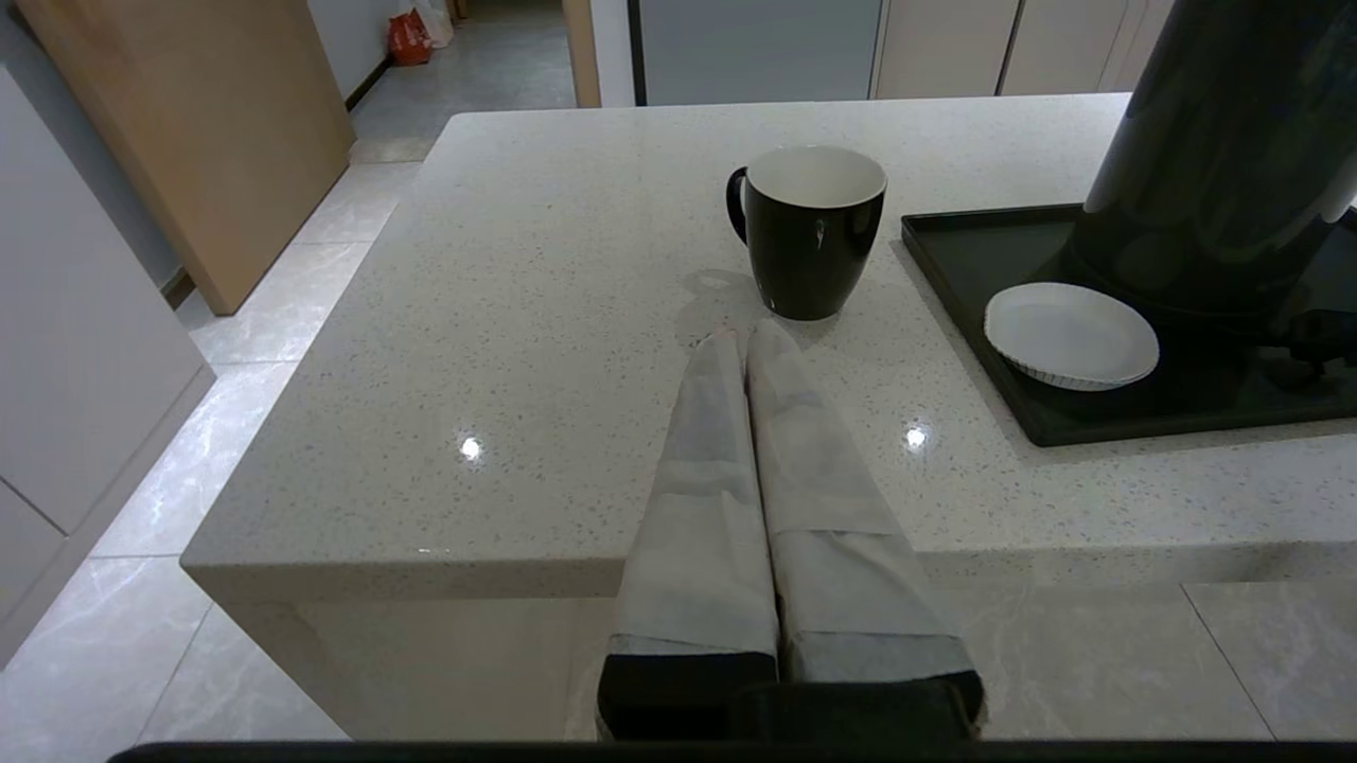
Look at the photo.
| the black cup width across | 90 mm |
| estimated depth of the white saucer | 452 mm |
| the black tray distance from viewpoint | 419 mm |
